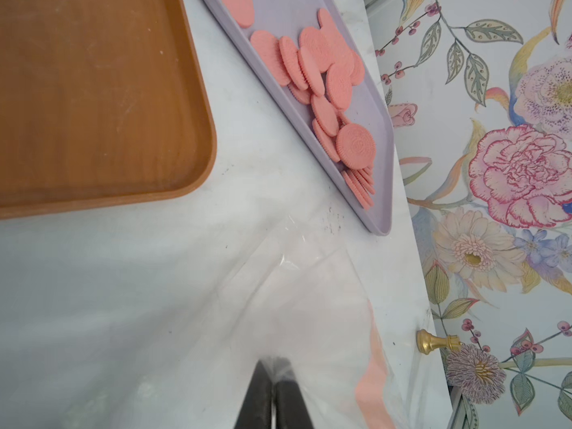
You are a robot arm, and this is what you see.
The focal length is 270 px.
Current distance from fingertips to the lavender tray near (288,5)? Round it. ~0.30 m
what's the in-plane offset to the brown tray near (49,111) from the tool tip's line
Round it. left by 0.08 m, then up by 0.08 m
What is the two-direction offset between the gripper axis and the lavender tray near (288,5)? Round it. right by 0.01 m, then up by 0.14 m
